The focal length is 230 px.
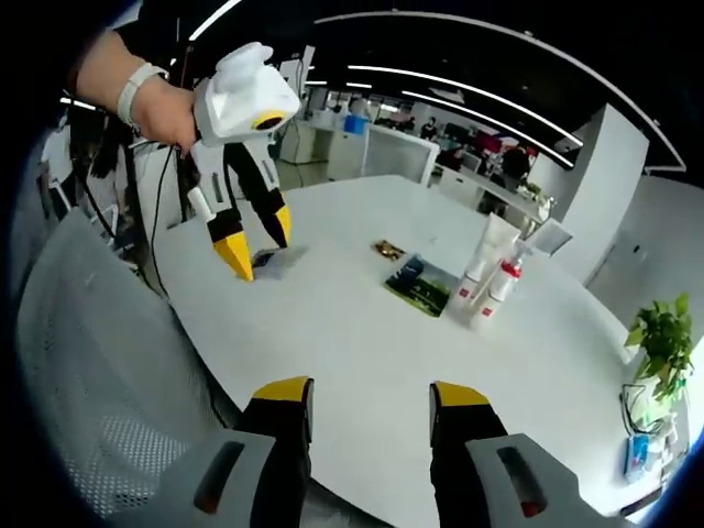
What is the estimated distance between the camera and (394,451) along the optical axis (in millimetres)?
200

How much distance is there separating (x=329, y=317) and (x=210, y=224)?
21.9cm

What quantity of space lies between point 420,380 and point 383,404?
65 millimetres

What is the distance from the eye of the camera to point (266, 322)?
29.4cm

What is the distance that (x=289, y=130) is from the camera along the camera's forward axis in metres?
3.099

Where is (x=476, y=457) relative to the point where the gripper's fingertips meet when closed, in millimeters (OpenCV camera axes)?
(18, -7, -85)

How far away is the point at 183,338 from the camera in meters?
0.234

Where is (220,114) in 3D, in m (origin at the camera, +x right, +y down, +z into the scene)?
(-0.099, -0.109, 0.105)

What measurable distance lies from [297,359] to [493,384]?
0.291 meters

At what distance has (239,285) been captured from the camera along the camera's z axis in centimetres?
32.8

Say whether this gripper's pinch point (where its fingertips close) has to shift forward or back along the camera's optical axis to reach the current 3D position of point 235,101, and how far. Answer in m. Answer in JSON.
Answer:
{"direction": "back", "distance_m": 0.025}

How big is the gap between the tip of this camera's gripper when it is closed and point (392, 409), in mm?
155

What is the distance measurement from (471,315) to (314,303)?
265mm

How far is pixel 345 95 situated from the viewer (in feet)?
12.892

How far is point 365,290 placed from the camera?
39.3 cm

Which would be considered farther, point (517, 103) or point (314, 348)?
point (517, 103)

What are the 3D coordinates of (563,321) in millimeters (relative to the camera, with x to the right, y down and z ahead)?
(575, 135, 489)

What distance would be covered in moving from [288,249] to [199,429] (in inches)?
13.76

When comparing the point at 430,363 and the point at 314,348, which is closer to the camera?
the point at 314,348

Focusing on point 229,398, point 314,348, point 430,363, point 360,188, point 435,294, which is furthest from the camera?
point 360,188

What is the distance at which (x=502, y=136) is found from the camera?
156.89 inches

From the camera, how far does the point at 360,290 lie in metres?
0.390

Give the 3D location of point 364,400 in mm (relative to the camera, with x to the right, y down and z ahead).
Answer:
(-3, 147, 245)

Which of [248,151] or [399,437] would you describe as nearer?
[248,151]

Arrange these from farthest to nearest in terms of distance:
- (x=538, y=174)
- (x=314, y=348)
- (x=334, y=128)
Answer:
(x=538, y=174), (x=334, y=128), (x=314, y=348)

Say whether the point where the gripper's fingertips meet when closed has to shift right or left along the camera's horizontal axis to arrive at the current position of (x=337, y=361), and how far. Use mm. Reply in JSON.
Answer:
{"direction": "left", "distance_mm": 49}

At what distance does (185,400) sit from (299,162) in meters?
3.929
